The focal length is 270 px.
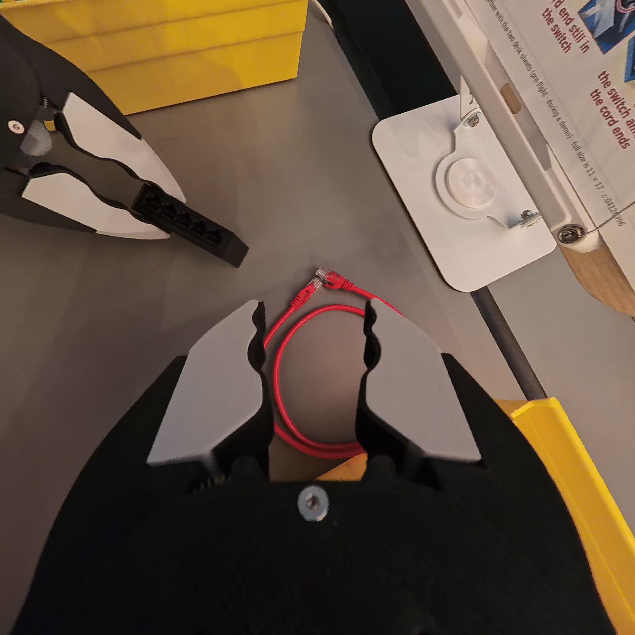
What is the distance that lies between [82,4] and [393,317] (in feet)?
0.995

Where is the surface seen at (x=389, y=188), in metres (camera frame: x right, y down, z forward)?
(0.083, -0.149, 0.308)

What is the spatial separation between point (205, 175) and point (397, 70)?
0.275m

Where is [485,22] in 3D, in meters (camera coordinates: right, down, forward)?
(0.105, -0.184, 0.166)

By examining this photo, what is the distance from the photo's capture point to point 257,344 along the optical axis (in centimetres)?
10.1

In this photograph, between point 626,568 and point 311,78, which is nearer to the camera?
point 626,568

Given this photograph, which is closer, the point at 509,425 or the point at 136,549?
the point at 136,549

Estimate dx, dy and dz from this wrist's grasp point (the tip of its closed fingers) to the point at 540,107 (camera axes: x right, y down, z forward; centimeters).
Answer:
(13.5, -11.9, 1.4)

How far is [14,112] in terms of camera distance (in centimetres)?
14.3

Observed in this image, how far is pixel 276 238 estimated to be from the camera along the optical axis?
0.925ft

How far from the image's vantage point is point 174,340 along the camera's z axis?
0.834 feet

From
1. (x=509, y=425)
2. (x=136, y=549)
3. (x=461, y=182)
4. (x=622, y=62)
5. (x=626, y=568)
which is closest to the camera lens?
(x=136, y=549)

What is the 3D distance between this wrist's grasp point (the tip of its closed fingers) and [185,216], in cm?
15.5

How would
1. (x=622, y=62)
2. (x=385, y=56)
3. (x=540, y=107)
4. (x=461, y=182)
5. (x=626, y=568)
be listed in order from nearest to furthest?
1. (x=622, y=62)
2. (x=540, y=107)
3. (x=626, y=568)
4. (x=461, y=182)
5. (x=385, y=56)

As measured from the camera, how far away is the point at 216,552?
1.74 inches

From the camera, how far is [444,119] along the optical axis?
32.6cm

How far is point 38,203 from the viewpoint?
168mm

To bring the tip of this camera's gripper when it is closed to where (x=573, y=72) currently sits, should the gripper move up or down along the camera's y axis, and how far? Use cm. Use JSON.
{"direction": "up", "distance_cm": 12.8}

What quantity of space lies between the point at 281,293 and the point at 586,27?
25.6 cm

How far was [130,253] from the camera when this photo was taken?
261 mm

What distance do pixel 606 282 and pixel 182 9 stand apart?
0.363m

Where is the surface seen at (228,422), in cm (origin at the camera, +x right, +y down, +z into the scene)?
(-2.3, 2.7, 6.9)

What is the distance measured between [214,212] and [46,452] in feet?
0.857

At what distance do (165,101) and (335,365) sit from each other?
1.074 ft

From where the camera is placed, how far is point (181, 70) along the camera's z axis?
0.254m

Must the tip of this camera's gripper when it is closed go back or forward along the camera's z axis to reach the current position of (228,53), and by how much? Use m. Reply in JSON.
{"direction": "forward", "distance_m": 0.110}

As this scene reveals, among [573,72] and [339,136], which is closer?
[573,72]
